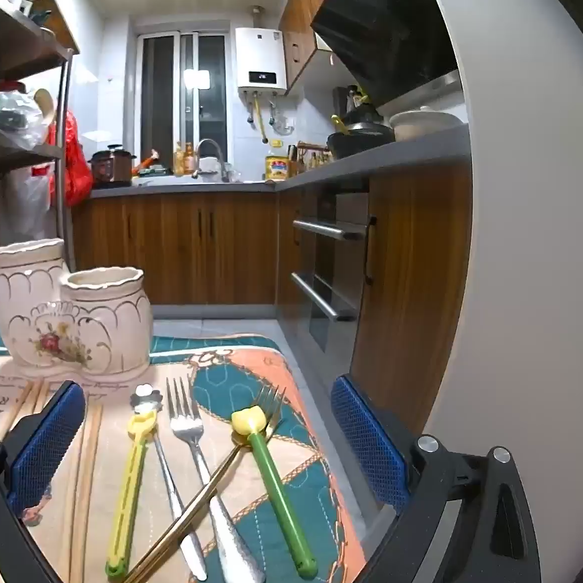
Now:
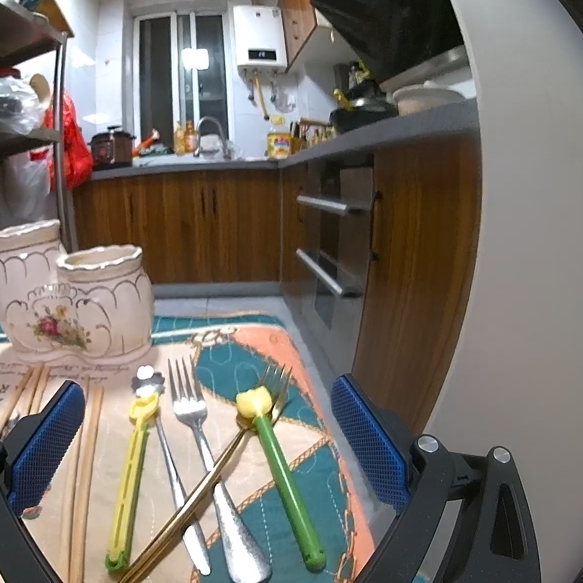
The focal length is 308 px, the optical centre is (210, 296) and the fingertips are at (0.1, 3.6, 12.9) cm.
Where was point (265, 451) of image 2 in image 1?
[259, 466]
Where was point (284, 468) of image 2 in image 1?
[278, 482]
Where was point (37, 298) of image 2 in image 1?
[39, 314]
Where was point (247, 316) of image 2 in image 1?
[243, 338]
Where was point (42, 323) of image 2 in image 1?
[43, 339]
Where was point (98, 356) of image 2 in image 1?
[98, 373]
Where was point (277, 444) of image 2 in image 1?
[271, 459]
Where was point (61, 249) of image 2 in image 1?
[64, 267]
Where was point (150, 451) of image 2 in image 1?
[148, 465]
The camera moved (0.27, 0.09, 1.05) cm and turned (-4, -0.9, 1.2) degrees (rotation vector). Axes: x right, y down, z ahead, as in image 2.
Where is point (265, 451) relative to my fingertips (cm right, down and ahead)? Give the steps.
In image 1: (259, 466)
Lens distortion: too large to triangulate
Depth by eye ≈ 16.8 cm
Right of the camera ≈ 3.3 cm
Down from the camera ≈ 9.4 cm
From the fingertips = (right, down, depth) − fingertips = (3.3, 9.4, 16.8) − (0.1, 3.6, 12.9) = (3.2, 5.8, 3.9) cm
Would closing now pinch that exact spot? no
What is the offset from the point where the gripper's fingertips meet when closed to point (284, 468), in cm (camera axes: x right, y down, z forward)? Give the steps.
In image 1: (278, 482)
Lens distortion: too large to triangulate
Depth by eye ≈ 14.9 cm
Right of the camera ≈ 4.1 cm
Down from the camera ≈ 9.6 cm
From the fingertips = (right, down, depth) − fingertips = (4.1, 9.6, 14.9) − (0.1, 3.6, 12.9) = (4.0, 6.0, 2.0) cm
Would closing now pinch that exact spot? no
